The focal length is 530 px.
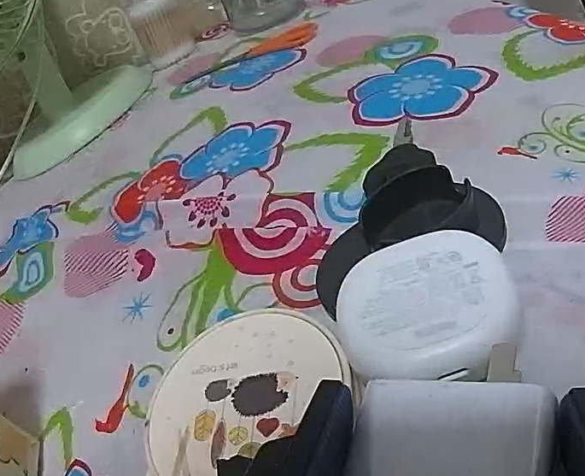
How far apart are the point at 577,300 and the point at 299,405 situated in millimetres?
88

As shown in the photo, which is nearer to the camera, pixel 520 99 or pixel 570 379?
pixel 570 379

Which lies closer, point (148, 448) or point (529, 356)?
point (529, 356)

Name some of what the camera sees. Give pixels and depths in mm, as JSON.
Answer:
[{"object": "black round cap", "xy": [429, 208], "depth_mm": 177}, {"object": "white rounded adapter", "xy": [429, 317], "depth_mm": 132}, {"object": "round disc", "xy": [240, 390], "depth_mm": 158}, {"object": "flowered cloth", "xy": [530, 107], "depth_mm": 222}]

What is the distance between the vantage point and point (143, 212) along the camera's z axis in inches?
11.43

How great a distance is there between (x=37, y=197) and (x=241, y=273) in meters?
0.28

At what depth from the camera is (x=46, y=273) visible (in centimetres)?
29.4

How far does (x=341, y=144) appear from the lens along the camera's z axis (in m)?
0.26

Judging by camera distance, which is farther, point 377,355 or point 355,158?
point 355,158

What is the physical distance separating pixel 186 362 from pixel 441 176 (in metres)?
0.11

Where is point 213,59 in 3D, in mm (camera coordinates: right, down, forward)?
(-82, -166, 478)

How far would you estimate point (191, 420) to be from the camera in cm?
15.7

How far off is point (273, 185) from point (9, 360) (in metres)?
0.17

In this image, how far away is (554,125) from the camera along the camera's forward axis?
0.21 metres

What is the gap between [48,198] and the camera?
1.286 ft

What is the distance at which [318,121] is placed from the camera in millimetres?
288

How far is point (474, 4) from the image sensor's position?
0.36 metres

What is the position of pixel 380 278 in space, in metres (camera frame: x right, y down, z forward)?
(0.025, 0.011, 0.145)
